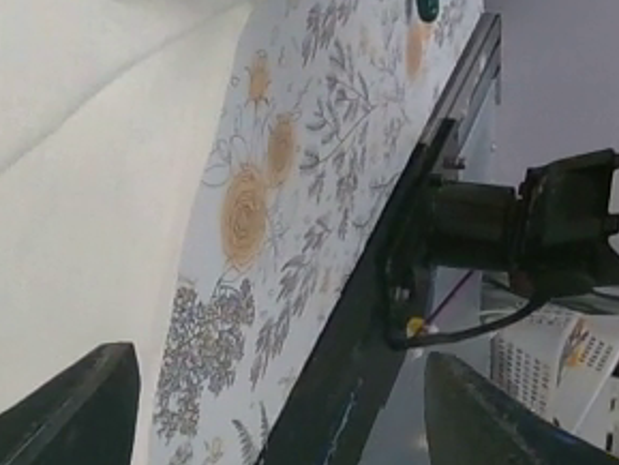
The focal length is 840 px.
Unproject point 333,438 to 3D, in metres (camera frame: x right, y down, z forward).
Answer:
(0.013, 0.117, 0.473)

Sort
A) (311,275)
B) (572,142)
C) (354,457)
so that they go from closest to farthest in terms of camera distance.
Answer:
(311,275) < (354,457) < (572,142)

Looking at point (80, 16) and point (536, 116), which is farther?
point (536, 116)

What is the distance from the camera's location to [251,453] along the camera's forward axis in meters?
0.363

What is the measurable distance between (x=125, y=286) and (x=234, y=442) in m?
0.122

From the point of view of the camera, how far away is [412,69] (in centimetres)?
55.6

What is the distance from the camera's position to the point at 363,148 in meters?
0.470

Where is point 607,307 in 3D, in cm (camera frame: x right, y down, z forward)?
(32.6, 8.3, 92.8)

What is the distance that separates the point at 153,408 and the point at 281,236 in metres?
0.115

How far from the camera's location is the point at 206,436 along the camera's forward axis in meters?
0.321

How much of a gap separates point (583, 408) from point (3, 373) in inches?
44.15

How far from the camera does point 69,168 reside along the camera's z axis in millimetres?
220

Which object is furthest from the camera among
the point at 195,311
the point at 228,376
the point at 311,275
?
the point at 311,275

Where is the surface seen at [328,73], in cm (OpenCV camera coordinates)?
(0.9, -7.6, 40.7)

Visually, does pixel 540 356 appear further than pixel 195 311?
Yes

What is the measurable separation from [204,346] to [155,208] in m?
0.070

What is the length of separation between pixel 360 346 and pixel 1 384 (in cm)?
32.3

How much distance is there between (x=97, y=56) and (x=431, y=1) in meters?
0.342

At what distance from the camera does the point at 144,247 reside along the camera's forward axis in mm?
258

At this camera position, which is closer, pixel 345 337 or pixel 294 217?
pixel 294 217

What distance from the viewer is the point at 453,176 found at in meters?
0.676

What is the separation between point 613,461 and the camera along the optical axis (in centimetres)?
9.4

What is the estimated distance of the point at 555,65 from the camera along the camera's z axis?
0.812 m
